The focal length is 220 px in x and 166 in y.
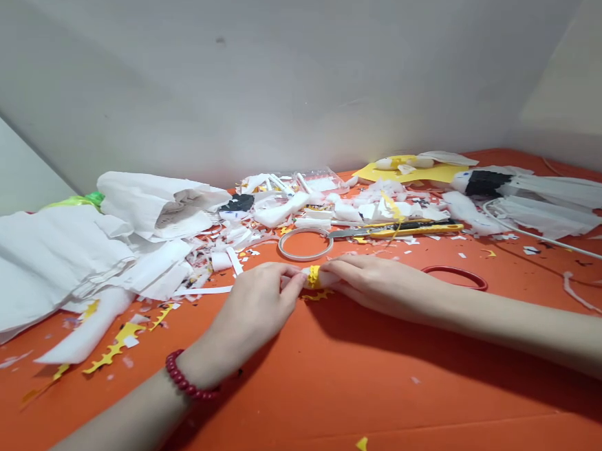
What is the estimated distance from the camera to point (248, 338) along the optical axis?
0.486 feet

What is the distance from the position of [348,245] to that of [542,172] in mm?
431

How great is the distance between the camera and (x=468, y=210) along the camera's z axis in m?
0.330

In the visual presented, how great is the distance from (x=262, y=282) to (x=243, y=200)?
314 mm

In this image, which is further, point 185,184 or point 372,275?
point 185,184

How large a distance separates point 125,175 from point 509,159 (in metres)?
0.785

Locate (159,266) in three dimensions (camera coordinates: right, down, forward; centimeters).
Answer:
(-19.7, 7.5, 29.2)

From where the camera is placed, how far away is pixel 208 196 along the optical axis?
0.444 metres

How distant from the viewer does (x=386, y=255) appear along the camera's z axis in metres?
0.298

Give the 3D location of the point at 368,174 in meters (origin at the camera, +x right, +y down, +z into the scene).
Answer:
(0.155, -0.155, 0.508)

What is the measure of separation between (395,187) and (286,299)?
369 mm

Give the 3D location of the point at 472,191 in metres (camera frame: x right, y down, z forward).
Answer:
(0.282, -0.073, 0.367)

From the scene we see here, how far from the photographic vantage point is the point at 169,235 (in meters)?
0.350

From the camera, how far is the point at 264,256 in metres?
0.328

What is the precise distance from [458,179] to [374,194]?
137mm

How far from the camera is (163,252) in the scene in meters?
0.314

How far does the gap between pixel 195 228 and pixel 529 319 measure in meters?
0.427

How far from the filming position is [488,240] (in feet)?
0.987

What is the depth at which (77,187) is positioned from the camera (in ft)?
1.732
